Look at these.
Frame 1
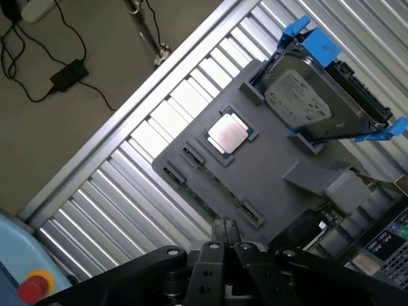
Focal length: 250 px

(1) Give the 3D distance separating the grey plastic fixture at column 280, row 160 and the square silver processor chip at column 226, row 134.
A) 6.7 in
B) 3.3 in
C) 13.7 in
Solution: B) 3.3 in
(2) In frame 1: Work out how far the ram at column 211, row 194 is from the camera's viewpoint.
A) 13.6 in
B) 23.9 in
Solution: A) 13.6 in
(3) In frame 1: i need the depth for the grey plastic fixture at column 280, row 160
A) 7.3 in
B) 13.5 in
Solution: B) 13.5 in
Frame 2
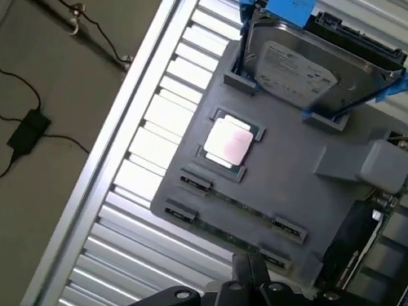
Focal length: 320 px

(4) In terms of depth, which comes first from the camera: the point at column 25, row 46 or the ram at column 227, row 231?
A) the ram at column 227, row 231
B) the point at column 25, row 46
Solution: A) the ram at column 227, row 231
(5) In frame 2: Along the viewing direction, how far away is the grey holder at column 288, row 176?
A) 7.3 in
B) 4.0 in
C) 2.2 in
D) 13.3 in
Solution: D) 13.3 in
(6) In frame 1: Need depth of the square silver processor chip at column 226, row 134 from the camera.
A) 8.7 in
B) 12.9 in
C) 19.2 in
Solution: B) 12.9 in
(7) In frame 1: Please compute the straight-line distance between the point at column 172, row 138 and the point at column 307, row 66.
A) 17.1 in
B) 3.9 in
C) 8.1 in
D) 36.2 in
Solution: C) 8.1 in
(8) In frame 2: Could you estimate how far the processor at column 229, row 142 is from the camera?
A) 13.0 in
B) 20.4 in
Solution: A) 13.0 in
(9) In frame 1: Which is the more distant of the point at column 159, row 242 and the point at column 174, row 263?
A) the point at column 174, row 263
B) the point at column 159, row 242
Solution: B) the point at column 159, row 242
